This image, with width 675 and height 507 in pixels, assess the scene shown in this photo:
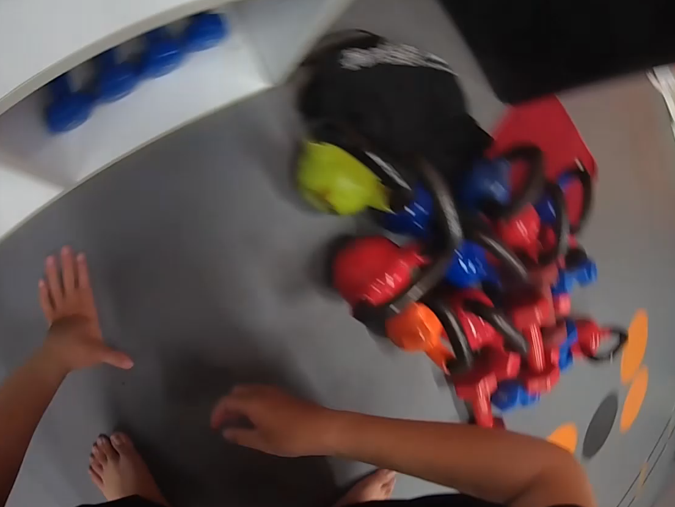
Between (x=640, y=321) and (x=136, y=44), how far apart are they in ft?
5.991

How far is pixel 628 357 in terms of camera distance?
115.5cm

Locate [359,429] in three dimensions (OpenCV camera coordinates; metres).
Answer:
(0.020, 0.168, 0.332)

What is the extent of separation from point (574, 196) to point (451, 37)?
0.436 m

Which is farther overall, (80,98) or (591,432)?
(591,432)

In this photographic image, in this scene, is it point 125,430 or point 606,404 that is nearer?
point 125,430

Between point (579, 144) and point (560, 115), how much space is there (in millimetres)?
119

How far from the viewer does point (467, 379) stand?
0.737 m

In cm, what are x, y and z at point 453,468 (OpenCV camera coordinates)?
(10.6, 19.8, 29.4)

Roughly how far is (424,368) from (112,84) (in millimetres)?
715

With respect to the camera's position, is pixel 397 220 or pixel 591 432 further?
pixel 591 432

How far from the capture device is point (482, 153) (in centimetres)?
67.9

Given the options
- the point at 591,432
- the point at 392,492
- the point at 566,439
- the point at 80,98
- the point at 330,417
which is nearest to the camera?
the point at 330,417

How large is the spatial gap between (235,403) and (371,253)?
0.283m

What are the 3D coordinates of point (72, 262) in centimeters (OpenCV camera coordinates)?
(-37.5, 1.0, 43.6)

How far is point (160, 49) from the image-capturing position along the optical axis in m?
0.431

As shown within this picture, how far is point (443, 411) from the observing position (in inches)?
28.21

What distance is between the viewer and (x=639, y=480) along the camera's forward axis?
169.2cm

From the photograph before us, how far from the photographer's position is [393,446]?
0.318 m

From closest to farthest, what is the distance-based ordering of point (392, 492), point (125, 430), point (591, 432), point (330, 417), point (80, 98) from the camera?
point (330, 417), point (80, 98), point (125, 430), point (392, 492), point (591, 432)

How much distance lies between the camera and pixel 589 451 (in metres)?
1.088

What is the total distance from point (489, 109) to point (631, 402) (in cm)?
156.9

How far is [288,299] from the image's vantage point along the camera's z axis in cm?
57.5
